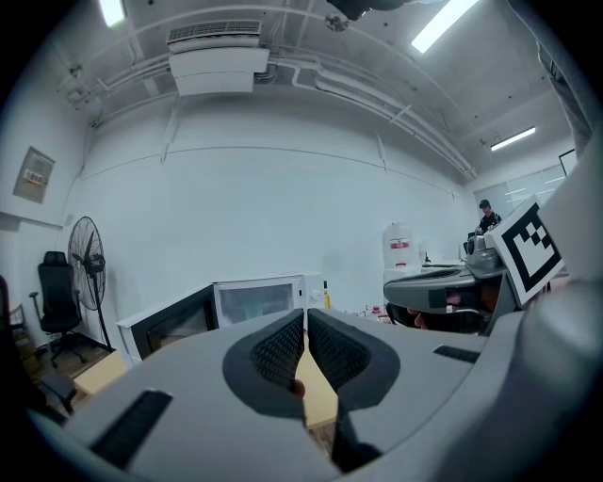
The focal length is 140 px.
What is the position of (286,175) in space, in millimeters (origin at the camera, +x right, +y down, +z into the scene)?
(-141, -599, 1234)

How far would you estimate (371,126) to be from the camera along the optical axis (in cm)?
170.5

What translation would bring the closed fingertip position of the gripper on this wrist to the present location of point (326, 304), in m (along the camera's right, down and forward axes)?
(0.099, 0.230, 0.483)

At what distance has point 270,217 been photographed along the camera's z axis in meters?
1.15

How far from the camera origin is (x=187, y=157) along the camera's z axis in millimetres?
978

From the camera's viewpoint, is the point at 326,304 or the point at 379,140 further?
the point at 379,140

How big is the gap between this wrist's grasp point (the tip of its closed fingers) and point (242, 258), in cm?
106.0

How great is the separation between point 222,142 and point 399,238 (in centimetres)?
197.8

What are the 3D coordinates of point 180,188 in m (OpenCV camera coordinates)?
(-1.029, -0.440, 0.947)

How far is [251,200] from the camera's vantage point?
3.667 ft

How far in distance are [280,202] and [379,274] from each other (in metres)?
1.25

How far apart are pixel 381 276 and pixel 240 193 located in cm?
161.0

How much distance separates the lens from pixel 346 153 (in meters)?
1.47

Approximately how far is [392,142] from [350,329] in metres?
2.77

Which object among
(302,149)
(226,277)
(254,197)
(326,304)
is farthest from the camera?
(302,149)

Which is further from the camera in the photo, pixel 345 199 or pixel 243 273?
pixel 345 199

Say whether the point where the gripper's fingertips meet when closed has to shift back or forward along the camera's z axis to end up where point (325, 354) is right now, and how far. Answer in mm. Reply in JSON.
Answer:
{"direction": "back", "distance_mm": 32}

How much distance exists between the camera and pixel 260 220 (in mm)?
1124

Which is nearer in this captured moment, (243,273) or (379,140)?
(243,273)

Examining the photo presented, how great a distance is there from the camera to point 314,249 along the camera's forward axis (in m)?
1.23

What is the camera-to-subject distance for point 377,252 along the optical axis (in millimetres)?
1428

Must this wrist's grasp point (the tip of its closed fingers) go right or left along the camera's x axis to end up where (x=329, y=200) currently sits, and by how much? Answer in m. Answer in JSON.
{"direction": "right", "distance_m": 0.251}

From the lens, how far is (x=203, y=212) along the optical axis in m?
1.00

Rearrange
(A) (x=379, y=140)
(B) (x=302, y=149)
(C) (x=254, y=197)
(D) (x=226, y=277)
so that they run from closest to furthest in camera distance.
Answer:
(D) (x=226, y=277)
(C) (x=254, y=197)
(B) (x=302, y=149)
(A) (x=379, y=140)

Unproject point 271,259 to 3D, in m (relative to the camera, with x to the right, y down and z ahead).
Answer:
(-0.244, 0.151, 1.119)

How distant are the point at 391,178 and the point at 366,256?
1.17 meters

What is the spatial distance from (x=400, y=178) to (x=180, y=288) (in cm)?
281.6
